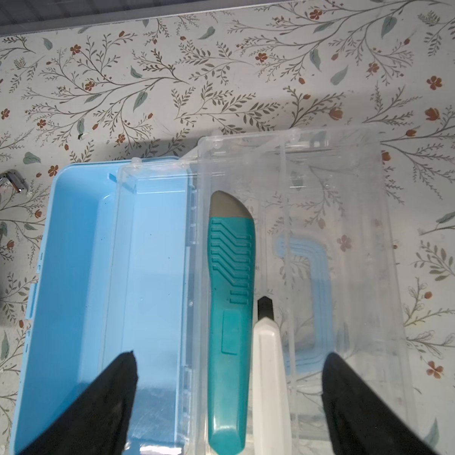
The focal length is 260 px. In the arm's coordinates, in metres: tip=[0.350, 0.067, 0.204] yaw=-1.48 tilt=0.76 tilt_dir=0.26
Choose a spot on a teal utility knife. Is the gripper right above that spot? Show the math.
Teal utility knife: at (230, 236)
Where the gripper would land: (244, 338)
Error right in the image ~ -0.007 m
Error up in the image ~ 0.062 m
Image right, in the arm's axes = (cos(yaw), sin(yaw)) = (cos(-1.48), sin(-1.48)) = (0.091, -0.996)
Image up, in the arm's axes = (-sin(yaw), cos(yaw)) = (0.996, 0.091)
Move = error right * image right + error up * image up = -0.007 * (0.091, -0.996) + 0.062 * (0.996, 0.091) = (0.061, 0.013) m
Target = tip + move = (0.350, 0.067) + (0.061, 0.013) = (0.411, 0.080) m
Length of the move = sqrt(0.061**2 + 0.013**2) = 0.062 m
Lined up (within 0.02 m)? 0.062 >= 0.02, so no
